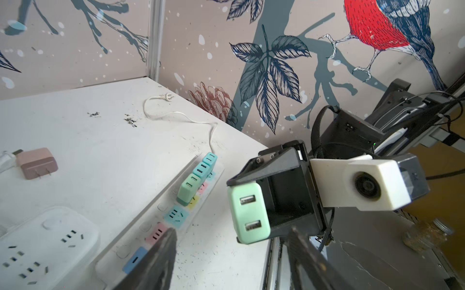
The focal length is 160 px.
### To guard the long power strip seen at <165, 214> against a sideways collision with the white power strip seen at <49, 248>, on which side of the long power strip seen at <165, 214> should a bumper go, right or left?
left

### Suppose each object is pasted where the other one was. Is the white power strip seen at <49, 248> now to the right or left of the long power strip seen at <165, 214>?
right

